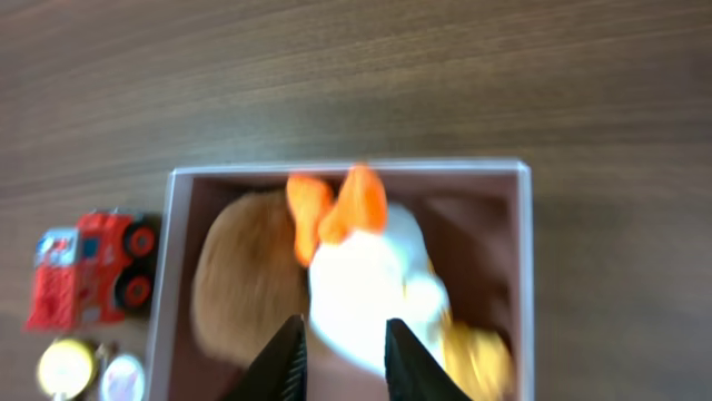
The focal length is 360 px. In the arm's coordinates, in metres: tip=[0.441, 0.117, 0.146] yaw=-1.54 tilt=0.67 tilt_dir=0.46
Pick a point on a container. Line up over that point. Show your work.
Container: at (465, 196)
Where the gripper would land: (411, 297)
Offset right in the picture ≈ 0.028 m
Offset up in the picture ≈ 0.061 m
Picture right, in the arm's axes = (cos(yaw), sin(yaw)) = (cos(-1.54), sin(-1.54)) = (0.031, -1.000)
Picture up, in the arm's axes = (-sin(yaw), cos(yaw)) = (1.000, 0.031)
Move = offset right × picture right + offset up × picture up = 0.028 × (0.031, -1.000) + 0.061 × (1.000, 0.031) = (0.062, -0.026) m
New position = tip + move = (0.441, 0.117) + (0.062, -0.026) = (0.503, 0.091) m
Length of the move = √(0.062² + (-0.026)²) = 0.067 m
Lined up before moving (within 0.02 m)? 0.067 ≥ 0.02, so no
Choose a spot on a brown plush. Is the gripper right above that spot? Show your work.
Brown plush: at (250, 293)
Where the gripper would land: (411, 297)
Offset right in the picture ≈ -0.083 m
Offset up in the picture ≈ 0.001 m
Picture right, in the arm's axes = (cos(yaw), sin(yaw)) = (cos(-1.54), sin(-1.54)) = (0.031, -1.000)
Picture up, in the arm's axes = (-sin(yaw), cos(yaw)) = (1.000, 0.031)
Move = offset right × picture right + offset up × picture up = -0.083 × (0.031, -1.000) + 0.001 × (1.000, 0.031) = (-0.002, 0.083) m
New position = tip + move = (0.441, 0.117) + (-0.002, 0.083) = (0.439, 0.200) m
Length of the move = √((-0.002)² + 0.083²) = 0.083 m
Lined up (within 0.02 m)? 0.083 ≥ 0.02, so no
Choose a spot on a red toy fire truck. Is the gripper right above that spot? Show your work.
Red toy fire truck: at (92, 256)
Where the gripper would land: (411, 297)
Offset right in the picture ≈ -0.251 m
Offset up in the picture ≈ 0.020 m
Picture right, in the arm's axes = (cos(yaw), sin(yaw)) = (cos(-1.54), sin(-1.54)) = (0.031, -1.000)
Picture up, in the arm's axes = (-sin(yaw), cos(yaw)) = (1.000, 0.031)
Move = offset right × picture right + offset up × picture up = -0.251 × (0.031, -1.000) + 0.020 × (1.000, 0.031) = (0.012, 0.252) m
New position = tip + move = (0.441, 0.117) + (0.012, 0.252) = (0.453, 0.369) m
Length of the move = √(0.012² + 0.252²) = 0.252 m
Lined up (within 0.02 m)? 0.252 ≥ 0.02, so no
